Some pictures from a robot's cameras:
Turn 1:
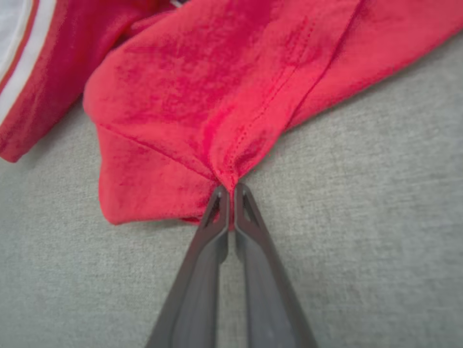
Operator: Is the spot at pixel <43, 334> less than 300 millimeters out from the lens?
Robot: Yes
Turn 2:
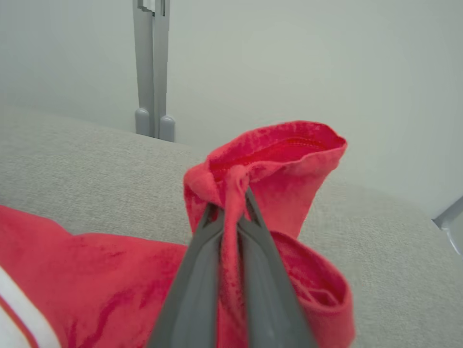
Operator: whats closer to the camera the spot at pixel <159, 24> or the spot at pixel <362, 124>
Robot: The spot at pixel <159, 24>
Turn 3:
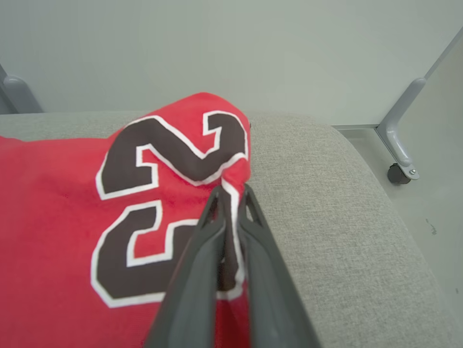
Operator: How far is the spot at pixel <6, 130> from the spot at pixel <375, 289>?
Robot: 344 millimeters
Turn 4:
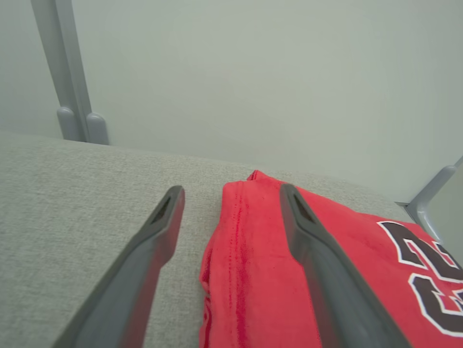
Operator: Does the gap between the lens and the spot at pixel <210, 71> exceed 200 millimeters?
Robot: Yes
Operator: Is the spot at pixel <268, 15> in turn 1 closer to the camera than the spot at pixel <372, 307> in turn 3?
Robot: Yes
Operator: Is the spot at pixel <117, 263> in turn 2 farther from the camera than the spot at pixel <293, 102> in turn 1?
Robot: Yes
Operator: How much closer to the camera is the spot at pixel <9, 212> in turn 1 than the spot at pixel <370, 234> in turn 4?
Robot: 41 millimeters
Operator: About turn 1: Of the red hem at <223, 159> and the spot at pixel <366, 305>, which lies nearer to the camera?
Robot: The spot at pixel <366, 305>
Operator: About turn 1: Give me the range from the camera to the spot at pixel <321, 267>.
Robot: 85 millimeters
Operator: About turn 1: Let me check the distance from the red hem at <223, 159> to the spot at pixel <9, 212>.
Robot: 179 millimeters
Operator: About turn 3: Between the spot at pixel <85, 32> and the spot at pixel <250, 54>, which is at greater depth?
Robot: The spot at pixel <250, 54>
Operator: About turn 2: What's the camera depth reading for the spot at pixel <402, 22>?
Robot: 458 millimeters
